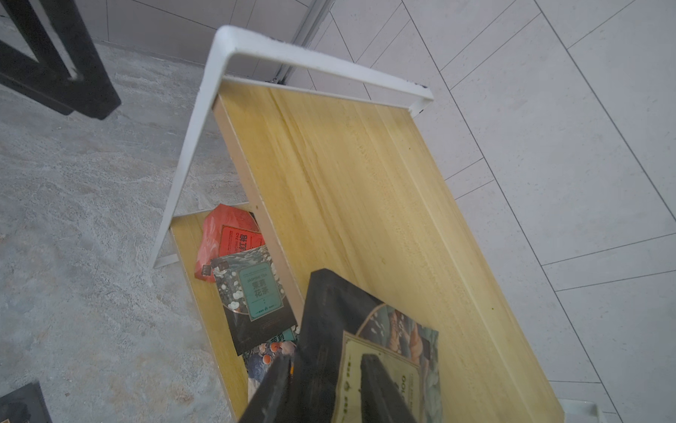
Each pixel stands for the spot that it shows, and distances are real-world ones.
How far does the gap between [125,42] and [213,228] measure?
0.52 meters

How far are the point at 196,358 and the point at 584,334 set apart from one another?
544mm

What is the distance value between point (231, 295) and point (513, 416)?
0.787 feet

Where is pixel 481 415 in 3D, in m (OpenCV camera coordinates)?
(0.084, 0.111, 0.147)

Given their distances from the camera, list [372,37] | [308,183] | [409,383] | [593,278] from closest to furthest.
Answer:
[409,383] < [308,183] < [593,278] < [372,37]

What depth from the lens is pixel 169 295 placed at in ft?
1.15

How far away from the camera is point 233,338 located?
0.754 feet

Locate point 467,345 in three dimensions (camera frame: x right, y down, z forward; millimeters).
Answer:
(84, 82, 166)

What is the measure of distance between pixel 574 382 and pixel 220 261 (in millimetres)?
509

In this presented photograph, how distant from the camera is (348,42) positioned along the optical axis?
0.58m

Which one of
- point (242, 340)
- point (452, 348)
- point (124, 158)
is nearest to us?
point (452, 348)

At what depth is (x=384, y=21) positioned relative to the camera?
0.52 metres

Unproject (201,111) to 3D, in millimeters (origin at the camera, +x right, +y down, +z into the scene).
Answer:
(-71, -48, 129)

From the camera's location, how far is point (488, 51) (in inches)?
15.78

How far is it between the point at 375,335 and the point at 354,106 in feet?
0.50

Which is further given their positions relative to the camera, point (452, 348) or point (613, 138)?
point (613, 138)

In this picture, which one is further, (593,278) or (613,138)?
(593,278)

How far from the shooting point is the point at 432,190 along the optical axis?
223mm

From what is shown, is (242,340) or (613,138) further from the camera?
(613,138)

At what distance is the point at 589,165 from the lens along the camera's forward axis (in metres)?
0.34

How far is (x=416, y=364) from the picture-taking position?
113mm

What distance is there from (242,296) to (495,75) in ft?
1.49

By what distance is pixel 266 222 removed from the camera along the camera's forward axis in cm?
11.4
